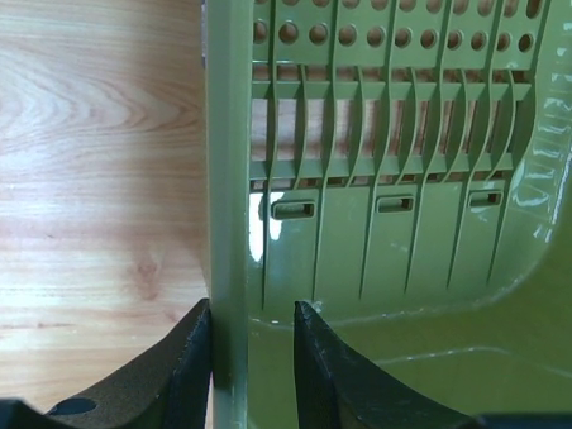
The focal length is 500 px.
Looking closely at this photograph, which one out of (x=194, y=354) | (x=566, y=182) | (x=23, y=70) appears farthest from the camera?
(x=566, y=182)

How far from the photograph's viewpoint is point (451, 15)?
275 millimetres

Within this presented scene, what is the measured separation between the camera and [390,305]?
0.320 m

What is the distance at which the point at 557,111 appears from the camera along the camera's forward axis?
12.28 inches

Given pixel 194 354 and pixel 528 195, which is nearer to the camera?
pixel 194 354

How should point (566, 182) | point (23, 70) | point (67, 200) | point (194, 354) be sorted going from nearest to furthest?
point (194, 354) → point (23, 70) → point (67, 200) → point (566, 182)

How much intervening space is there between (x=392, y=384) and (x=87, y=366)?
0.261m

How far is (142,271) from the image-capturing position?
0.940 feet

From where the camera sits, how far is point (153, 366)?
0.296 ft

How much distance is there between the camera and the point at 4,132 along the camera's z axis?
24.0cm

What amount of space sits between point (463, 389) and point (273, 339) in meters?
0.109

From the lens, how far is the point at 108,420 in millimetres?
61

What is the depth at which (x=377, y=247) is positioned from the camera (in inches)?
12.06

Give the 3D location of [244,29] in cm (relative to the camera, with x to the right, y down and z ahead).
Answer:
(-0.9, -3.9, 10.6)

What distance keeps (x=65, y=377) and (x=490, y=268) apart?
283mm

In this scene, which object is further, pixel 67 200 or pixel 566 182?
pixel 566 182

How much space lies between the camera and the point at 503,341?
12.17 inches

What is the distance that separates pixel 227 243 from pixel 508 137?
248 millimetres

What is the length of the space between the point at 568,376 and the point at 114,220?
0.890ft

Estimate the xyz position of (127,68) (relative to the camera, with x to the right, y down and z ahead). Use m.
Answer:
(-0.080, -0.073, 0.249)

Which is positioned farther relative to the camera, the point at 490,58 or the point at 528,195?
the point at 528,195

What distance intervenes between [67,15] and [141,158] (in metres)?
0.076

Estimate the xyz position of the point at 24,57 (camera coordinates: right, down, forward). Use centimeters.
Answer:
(-12.5, -7.5, 23.3)
